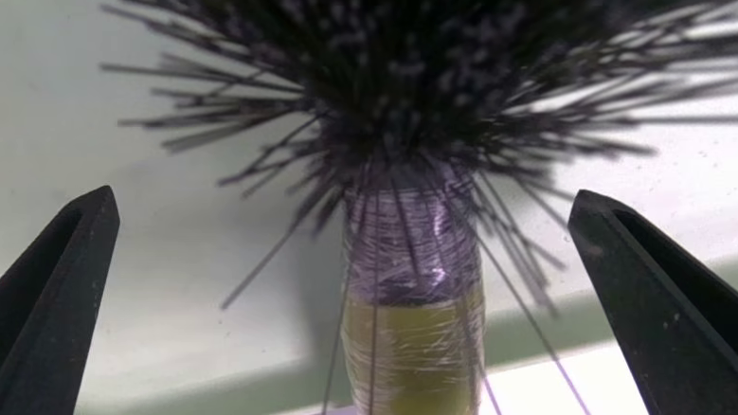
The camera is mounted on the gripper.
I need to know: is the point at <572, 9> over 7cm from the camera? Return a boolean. true
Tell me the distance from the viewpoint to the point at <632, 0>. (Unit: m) approximately 0.119m
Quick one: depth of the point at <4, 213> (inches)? approximately 5.4in
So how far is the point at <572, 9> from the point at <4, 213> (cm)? approximately 13.0cm
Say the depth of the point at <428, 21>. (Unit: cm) approximately 10.1cm
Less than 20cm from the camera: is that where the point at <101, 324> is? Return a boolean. true
